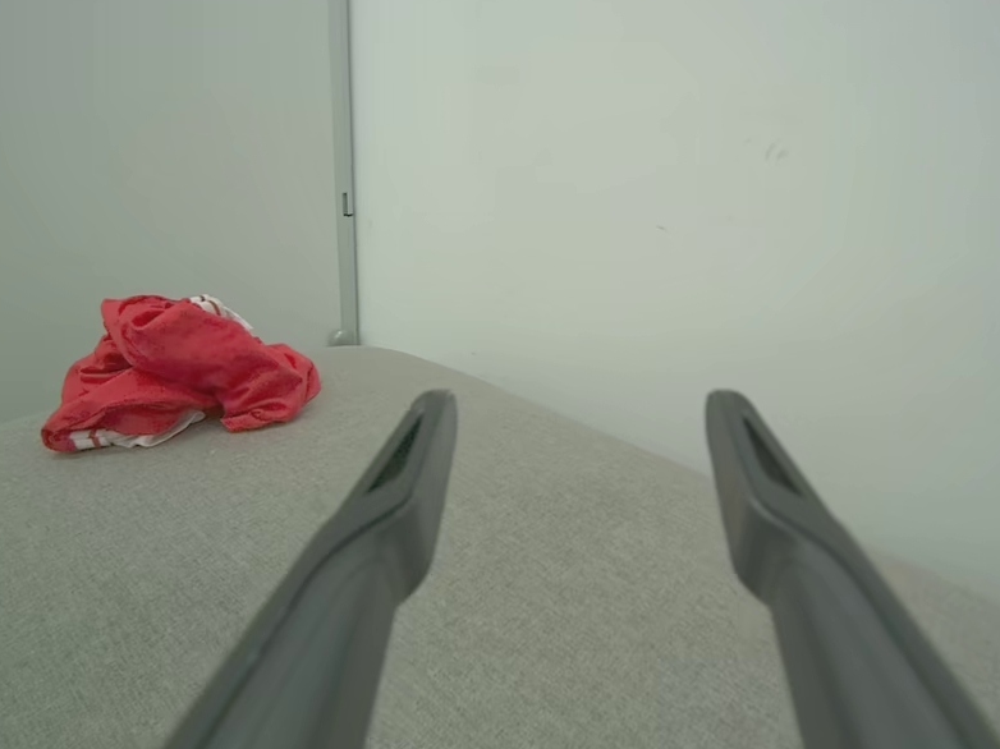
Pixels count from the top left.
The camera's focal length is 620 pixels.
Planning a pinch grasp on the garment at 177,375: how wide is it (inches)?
Probably around 3.9 inches.
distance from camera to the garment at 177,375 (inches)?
17.0 inches or so.
